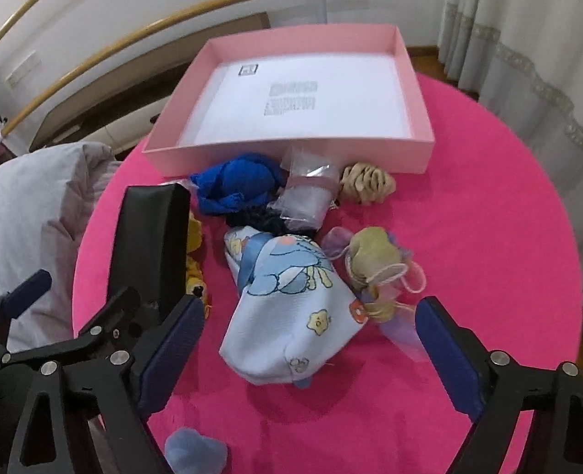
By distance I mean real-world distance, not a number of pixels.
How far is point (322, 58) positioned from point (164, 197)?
30.4 centimetres

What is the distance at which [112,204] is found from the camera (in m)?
0.294

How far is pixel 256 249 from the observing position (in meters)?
0.194

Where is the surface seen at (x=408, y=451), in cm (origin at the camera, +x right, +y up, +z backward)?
(8.1, -15.8, -14.9)

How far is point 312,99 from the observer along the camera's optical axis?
0.993ft

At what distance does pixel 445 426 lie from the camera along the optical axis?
152mm

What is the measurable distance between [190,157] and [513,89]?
1.268 m

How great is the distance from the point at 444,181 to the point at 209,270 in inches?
9.02

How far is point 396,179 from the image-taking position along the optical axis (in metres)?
0.244

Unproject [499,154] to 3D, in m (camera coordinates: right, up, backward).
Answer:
(0.225, 0.087, -0.237)

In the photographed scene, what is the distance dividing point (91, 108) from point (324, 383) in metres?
1.426

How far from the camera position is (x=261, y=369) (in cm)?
14.3

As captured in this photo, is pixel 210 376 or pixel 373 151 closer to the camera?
pixel 210 376

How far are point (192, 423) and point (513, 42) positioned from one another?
1.355m

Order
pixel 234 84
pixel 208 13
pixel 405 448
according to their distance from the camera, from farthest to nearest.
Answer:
pixel 208 13 → pixel 234 84 → pixel 405 448

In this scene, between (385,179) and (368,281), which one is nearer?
(368,281)

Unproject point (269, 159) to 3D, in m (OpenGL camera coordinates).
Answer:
(-0.019, 0.068, -0.244)

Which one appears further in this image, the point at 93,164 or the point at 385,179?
the point at 93,164

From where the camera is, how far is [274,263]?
171 mm

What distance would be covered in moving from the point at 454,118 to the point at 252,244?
0.264 m

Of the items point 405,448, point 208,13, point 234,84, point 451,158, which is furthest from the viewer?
point 208,13

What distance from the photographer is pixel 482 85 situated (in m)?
0.995

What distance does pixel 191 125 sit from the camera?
0.323 metres
